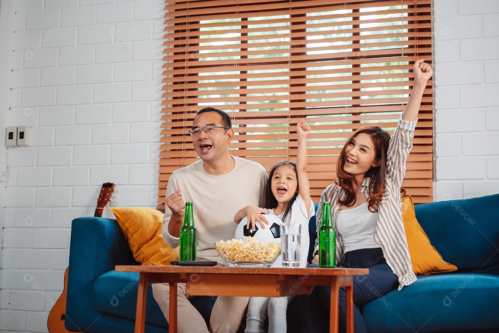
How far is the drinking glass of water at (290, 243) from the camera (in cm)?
157.7
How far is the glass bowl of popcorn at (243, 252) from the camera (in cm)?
155.8
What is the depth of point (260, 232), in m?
1.844
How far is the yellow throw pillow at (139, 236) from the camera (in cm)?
254.5
